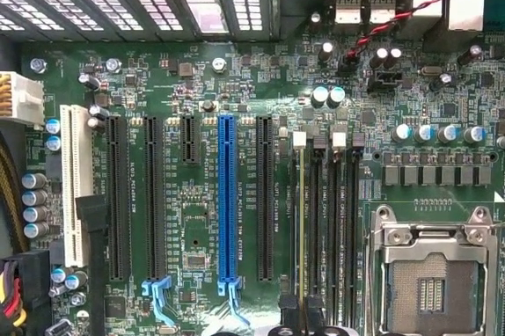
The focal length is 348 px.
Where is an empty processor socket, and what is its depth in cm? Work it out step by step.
Position in the image: (431, 290)
Endpoints: (382, 284), (496, 284)
Size in pixels = 496 − 382 = 114 px
Real size ≈ 6.7 cm
Distance = focal length × real size / size in pixels = 348 × 6.7 / 114 = 20.5 cm
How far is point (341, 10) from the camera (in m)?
0.176
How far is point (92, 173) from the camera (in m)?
0.194
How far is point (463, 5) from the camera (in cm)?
16.3
